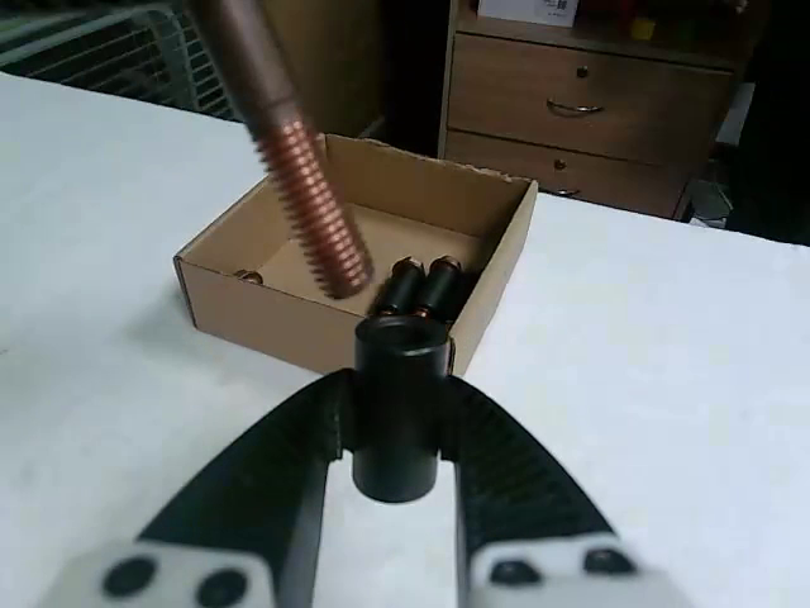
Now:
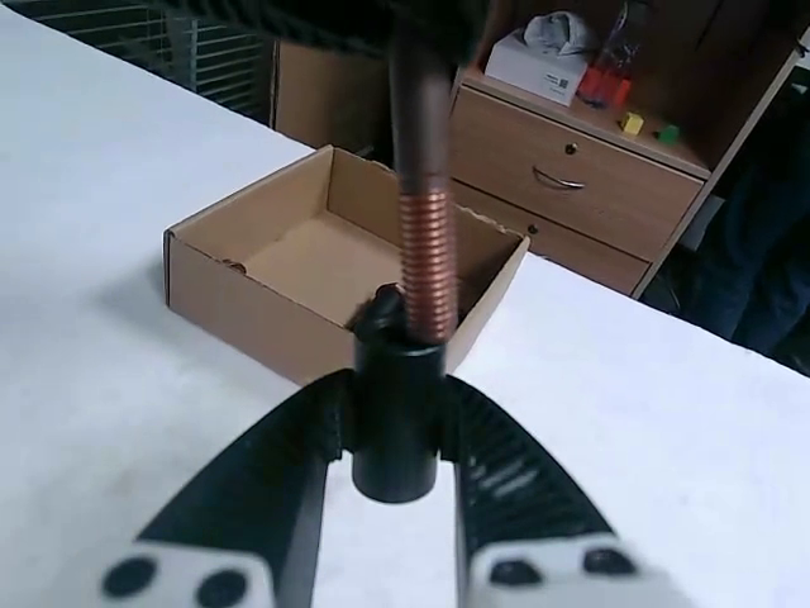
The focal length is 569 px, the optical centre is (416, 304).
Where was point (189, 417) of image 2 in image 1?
[230, 428]
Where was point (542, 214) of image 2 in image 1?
[564, 147]
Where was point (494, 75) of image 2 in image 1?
[487, 14]
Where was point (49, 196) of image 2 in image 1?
[67, 244]
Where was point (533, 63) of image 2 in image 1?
out of view
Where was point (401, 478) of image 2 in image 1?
moved
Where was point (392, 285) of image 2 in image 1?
[407, 260]
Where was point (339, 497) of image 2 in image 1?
hidden
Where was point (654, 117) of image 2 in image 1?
[669, 14]
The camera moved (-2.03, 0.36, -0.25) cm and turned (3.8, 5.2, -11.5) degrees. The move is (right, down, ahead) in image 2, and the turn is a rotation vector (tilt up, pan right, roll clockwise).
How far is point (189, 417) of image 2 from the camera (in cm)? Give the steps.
Same point in image 1: (230, 428)
Lens distortion: small
With the camera's turn undone = (230, 428) rotated by (-3.8, -5.2, 11.5) degrees = (142, 426)
Parallax in x = 142 - 189 = -47 px
Pixels from centre = 142 - 416 = -274 px
Depth = (focal length × move right - pixels from centre × move ahead) / parallax = (569 × (-2.03) - (-274) × (-0.25)) / (-47) = (-1155.07 - 68.5) / (-47) = -1223.57 / (-47) = 26.0 cm
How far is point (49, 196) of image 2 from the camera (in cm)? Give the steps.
Same point in image 1: (67, 244)
Lens distortion: small
With the camera's turn undone = (67, 244) rotated by (-3.8, -5.2, 11.5) degrees = (12, 202)
Parallax in x = 12 - 49 = -37 px
Pixels from centre = 12 - 416 = -404 px
Depth = (focal length × move right - pixels from centre × move ahead) / parallax = (569 × (-2.03) - (-404) × (-0.25)) / (-37) = (-1155.07 - 101) / (-37) = -1256.07 / (-37) = 33.9 cm
